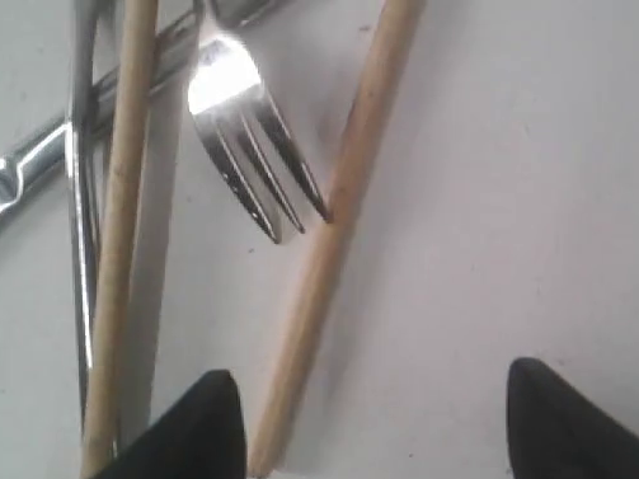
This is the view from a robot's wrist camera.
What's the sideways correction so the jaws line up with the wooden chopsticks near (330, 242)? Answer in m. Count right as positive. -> -0.008
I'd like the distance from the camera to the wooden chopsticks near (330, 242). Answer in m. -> 0.166
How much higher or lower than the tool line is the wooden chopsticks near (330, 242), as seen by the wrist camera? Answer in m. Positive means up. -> 0.023
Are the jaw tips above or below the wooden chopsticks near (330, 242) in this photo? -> below
